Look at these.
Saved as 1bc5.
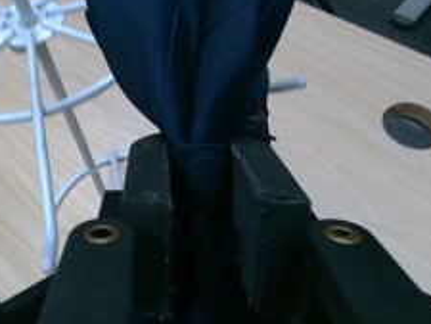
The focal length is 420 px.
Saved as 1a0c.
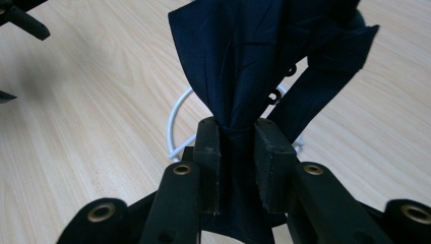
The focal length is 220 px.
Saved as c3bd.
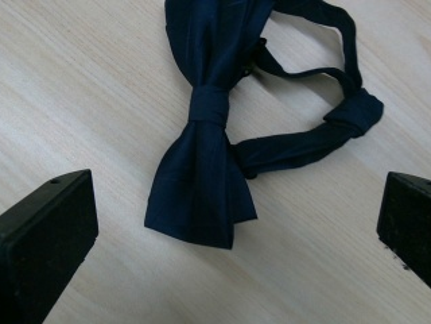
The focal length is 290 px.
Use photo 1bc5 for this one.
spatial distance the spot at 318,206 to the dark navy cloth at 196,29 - 26.5 cm.
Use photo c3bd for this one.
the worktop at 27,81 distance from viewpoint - 15.0 cm.
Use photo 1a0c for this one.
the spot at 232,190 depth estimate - 9.2 cm.
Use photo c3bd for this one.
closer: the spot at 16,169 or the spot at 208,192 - The spot at 208,192.
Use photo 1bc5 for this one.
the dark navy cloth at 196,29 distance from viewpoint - 9.2 cm.
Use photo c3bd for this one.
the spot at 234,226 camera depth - 15.4 cm.
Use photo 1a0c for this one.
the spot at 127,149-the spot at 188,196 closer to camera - The spot at 188,196.
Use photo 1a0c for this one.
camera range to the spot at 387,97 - 21.8 cm.
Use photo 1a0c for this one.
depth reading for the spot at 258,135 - 8.9 cm.
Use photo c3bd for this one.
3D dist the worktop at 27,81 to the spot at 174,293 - 13.5 cm.
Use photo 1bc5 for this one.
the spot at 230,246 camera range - 9.7 cm.
